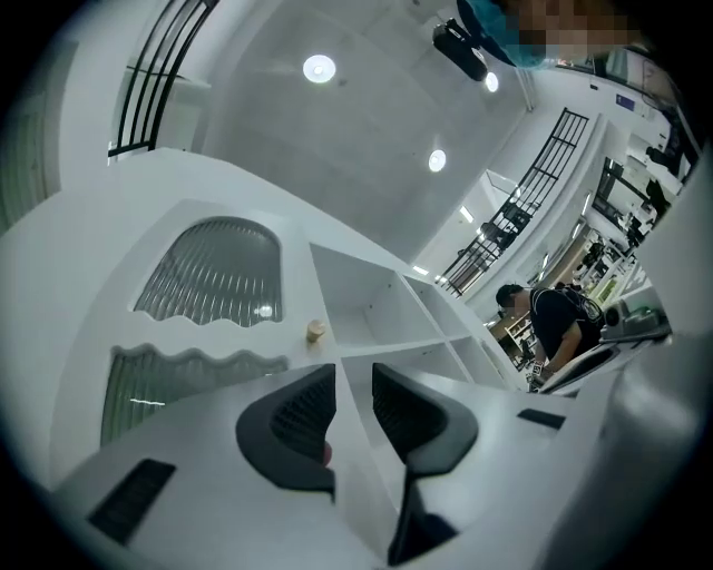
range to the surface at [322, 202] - 4.03 metres
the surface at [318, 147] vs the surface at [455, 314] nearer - The surface at [455, 314]
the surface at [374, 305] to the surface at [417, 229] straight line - 5.48 metres
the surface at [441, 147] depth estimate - 3.30 metres
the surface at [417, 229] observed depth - 5.44 metres
